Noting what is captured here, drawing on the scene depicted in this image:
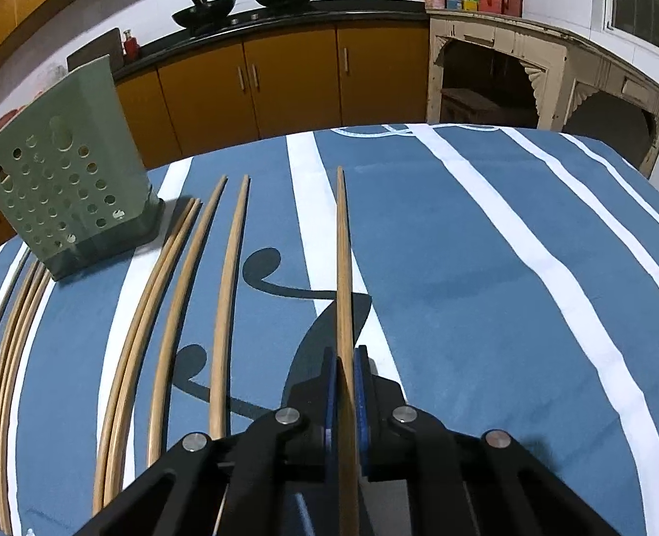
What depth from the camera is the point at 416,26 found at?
95.1cm

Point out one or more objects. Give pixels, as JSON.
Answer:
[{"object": "caddy", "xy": [63, 179]}]

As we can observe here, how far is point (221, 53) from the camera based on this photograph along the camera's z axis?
94.5 cm

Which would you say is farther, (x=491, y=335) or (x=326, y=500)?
(x=491, y=335)

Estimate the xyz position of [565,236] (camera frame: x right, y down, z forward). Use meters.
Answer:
(0.176, -0.026, 0.175)

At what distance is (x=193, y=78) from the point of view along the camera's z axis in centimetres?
99.5

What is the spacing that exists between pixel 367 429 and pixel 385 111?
1.46m

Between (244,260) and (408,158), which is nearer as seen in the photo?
(244,260)

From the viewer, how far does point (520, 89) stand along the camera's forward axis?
1021 mm

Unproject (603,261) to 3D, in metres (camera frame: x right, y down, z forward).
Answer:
(0.203, -0.008, 0.155)

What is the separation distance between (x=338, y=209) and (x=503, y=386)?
0.15 metres

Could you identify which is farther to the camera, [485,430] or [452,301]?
[452,301]

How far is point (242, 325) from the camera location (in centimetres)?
14.9

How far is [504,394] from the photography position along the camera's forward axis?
0.11m

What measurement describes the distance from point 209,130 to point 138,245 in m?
1.23

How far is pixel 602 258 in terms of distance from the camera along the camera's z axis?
0.16 metres

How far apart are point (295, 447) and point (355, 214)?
161 millimetres

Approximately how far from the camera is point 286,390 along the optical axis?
0.405 feet
